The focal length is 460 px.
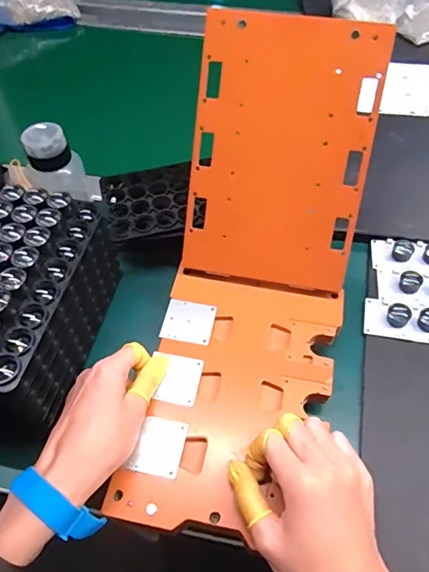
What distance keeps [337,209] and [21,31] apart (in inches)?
29.94

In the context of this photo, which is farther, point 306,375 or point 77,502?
point 306,375

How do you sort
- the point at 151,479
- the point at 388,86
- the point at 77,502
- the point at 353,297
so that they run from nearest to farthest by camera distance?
1. the point at 77,502
2. the point at 151,479
3. the point at 353,297
4. the point at 388,86

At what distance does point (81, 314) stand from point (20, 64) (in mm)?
710

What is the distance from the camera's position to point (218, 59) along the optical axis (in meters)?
0.41

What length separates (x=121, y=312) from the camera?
1.604 feet

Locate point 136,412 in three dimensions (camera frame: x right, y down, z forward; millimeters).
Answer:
(-62, 100, 364)

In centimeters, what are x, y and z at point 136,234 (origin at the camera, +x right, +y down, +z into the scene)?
(-8.2, -5.5, 48.5)

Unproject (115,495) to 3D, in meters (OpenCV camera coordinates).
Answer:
(-0.076, 0.161, 0.351)

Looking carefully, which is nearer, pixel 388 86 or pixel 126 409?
pixel 126 409

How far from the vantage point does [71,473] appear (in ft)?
1.03

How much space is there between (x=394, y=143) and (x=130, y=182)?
1.156ft

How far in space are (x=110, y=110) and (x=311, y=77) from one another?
2.252 ft

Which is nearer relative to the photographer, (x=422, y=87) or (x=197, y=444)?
(x=197, y=444)

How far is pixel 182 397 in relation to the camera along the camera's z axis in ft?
1.30

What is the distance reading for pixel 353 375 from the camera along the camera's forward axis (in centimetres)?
41.5

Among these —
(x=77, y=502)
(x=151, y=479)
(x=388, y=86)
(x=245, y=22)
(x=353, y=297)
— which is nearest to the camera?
(x=77, y=502)

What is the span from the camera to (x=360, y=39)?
0.38 meters

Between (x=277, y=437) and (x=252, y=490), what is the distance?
4.2cm

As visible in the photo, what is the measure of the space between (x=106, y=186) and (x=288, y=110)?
0.23 metres

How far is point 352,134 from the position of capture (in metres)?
0.40

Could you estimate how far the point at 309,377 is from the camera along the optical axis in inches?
15.96

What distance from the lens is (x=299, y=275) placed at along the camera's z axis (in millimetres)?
444
